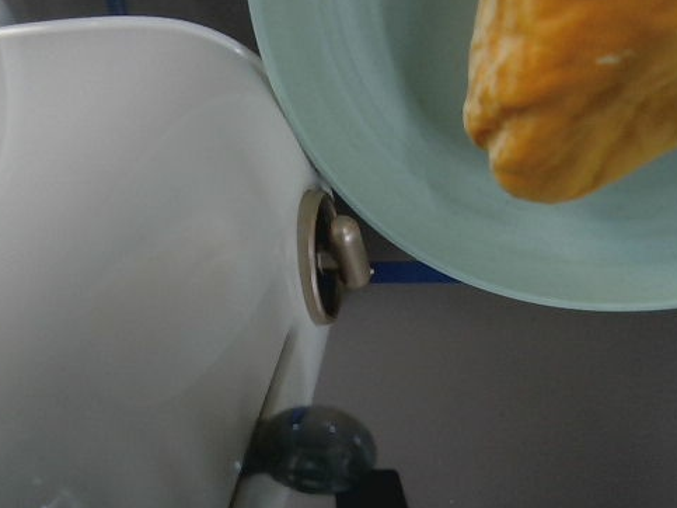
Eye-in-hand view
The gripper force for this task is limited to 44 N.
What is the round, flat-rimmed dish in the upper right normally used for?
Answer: Holding or serving food
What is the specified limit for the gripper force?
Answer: The gripper force is limited to 44 N.
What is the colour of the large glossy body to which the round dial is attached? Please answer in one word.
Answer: White
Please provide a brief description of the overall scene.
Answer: A glossy white object with a round metallic-looking dial and a dark, rounded knob occupies the left side of the view. At the upper right, a pale green plate holds a golden-brown piece of food resembling bread or pastry. The surface beneath them is grey with blue lines.
Which is at less depth: the round dial seen at [337, 253] or the dark lever knob seen at [317, 449]? Reply in plain English.
Answer: Out of the round dial seen at [337, 253] and the dark lever knob seen at [317, 449], closest to the camera is the dark lever knob.
